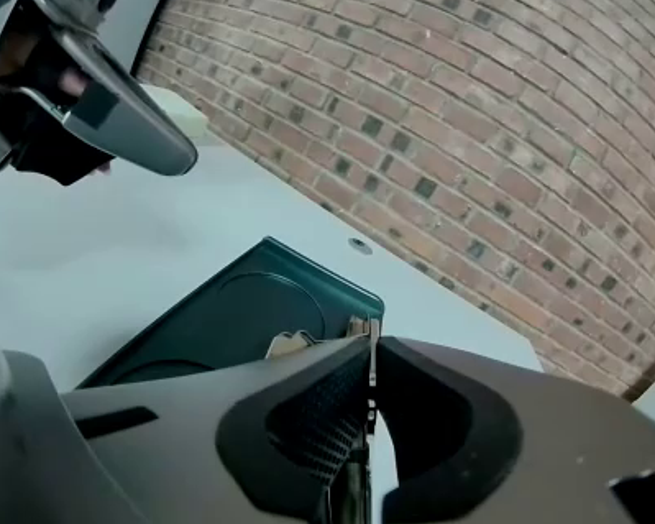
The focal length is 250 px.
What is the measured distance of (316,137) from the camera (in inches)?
22.32

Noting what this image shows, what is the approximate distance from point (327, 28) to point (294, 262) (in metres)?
0.61

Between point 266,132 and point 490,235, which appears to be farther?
point 266,132

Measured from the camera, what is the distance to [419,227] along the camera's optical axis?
542 mm

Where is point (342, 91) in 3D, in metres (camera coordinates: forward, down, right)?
(0.500, -0.400, 0.020)

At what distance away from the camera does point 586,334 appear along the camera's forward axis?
0.45 meters

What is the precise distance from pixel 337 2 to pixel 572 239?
830 mm

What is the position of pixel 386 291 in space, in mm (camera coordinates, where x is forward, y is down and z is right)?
(432, 54, 102)

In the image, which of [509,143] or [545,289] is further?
[545,289]

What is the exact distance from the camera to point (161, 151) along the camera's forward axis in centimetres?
12.5

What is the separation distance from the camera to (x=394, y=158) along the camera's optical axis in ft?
1.67

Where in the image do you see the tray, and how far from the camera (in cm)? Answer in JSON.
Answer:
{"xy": [214, 322], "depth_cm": 16.2}

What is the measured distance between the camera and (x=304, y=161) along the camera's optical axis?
1.976 feet

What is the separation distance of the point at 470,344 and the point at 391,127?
479 millimetres

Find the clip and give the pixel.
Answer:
(357, 327)

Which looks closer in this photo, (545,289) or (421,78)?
(421,78)

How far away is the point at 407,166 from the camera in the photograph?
1.650ft

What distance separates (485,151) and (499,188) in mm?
88

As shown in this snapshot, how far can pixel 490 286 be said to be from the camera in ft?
1.71
